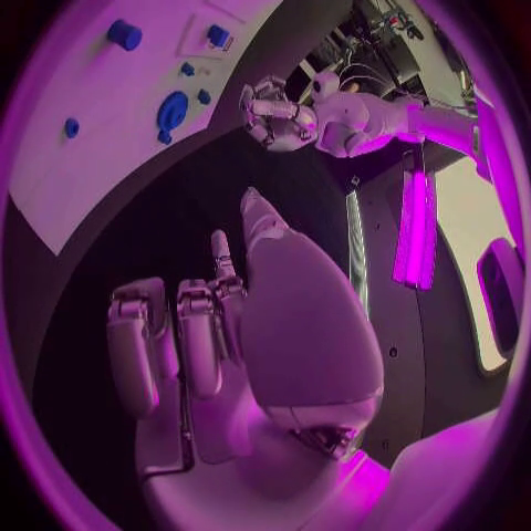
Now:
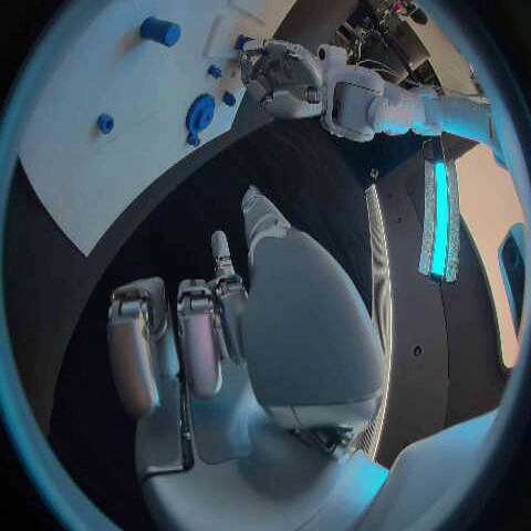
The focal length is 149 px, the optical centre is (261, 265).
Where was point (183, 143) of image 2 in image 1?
[153, 141]
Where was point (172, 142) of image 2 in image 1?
[141, 140]
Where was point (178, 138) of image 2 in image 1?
[149, 136]
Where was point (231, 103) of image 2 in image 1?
[207, 101]
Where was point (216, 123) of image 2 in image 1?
[190, 121]
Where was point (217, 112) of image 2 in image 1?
[191, 110]
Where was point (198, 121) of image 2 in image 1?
[170, 119]
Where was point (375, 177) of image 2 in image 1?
[356, 184]
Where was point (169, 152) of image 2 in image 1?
[138, 151]
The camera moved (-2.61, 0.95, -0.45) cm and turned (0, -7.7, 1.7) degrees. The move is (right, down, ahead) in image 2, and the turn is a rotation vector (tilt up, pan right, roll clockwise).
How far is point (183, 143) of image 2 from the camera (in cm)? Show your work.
In image 1: (153, 141)
Lens distortion: too large to triangulate
Depth ≈ 21.3 cm
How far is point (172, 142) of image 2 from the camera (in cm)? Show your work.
In image 1: (141, 140)
Lens distortion: too large to triangulate
Depth ≈ 18.5 cm
